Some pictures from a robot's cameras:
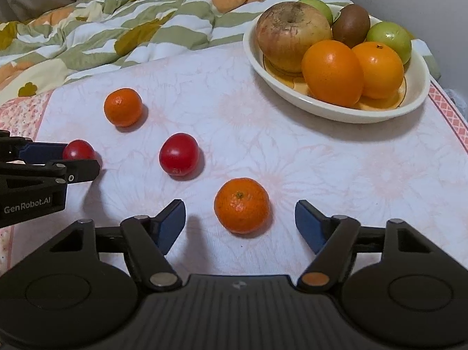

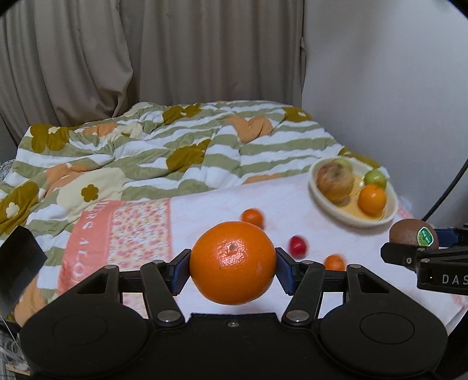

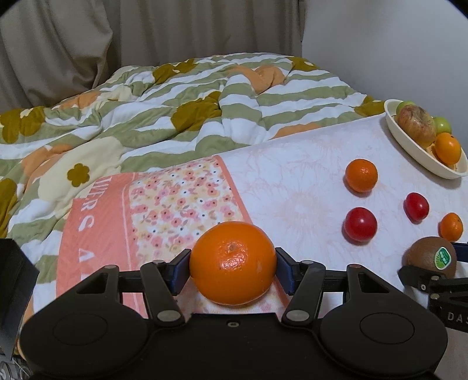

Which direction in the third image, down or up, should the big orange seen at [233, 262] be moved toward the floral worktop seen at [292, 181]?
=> Up.
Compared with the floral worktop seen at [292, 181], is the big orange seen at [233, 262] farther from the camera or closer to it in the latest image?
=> Closer.
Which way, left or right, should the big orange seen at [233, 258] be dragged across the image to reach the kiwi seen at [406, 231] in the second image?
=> Right.
